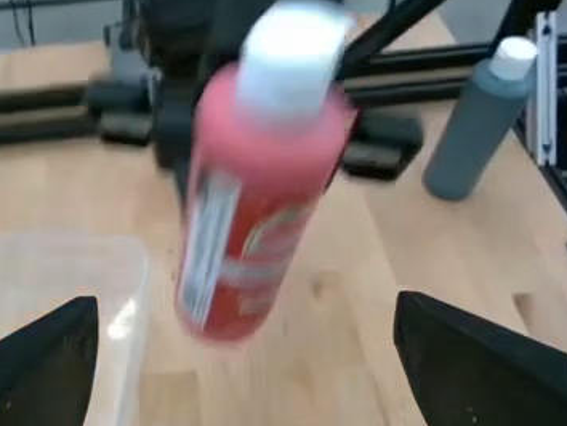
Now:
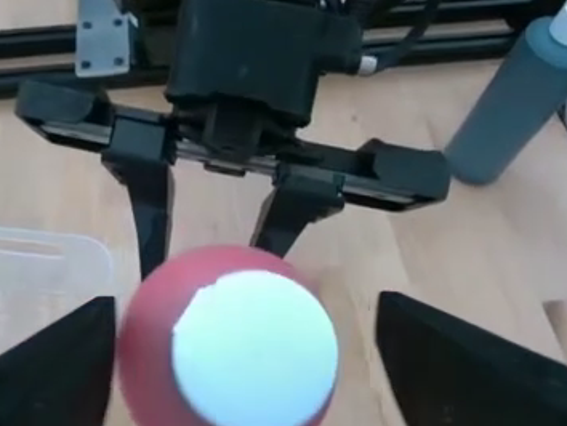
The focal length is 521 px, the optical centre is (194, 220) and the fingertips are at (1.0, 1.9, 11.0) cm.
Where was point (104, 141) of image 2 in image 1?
[146, 133]
